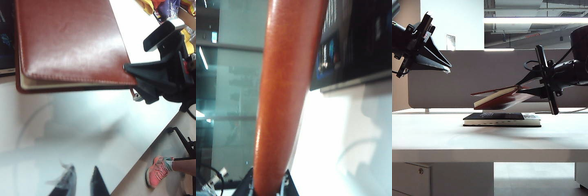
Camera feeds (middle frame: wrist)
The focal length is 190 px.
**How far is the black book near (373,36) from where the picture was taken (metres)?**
0.158 m.

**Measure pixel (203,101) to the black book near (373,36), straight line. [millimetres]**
3023 mm.

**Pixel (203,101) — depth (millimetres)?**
2802 mm.

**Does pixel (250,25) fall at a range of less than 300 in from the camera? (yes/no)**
Yes.

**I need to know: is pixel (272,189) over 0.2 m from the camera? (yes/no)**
No.

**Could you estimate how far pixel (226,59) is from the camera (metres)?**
2.870 m.

